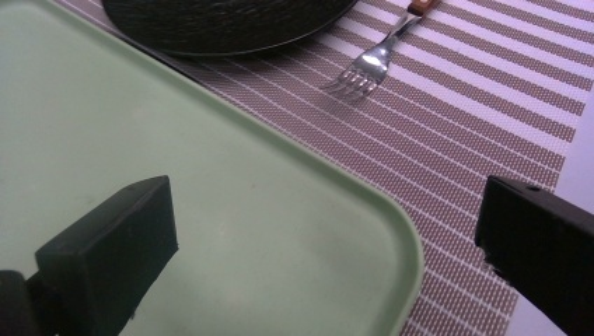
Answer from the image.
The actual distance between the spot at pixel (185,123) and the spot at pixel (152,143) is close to 0.9 inches.
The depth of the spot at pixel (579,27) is 8.6 inches.
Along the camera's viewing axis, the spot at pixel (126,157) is 7.1 inches out.
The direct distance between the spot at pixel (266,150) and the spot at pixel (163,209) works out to 3.9 inches.
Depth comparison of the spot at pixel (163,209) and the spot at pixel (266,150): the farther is the spot at pixel (266,150).
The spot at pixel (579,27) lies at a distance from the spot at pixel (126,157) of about 12.6 inches.
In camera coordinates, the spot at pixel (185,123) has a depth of 7.5 inches.
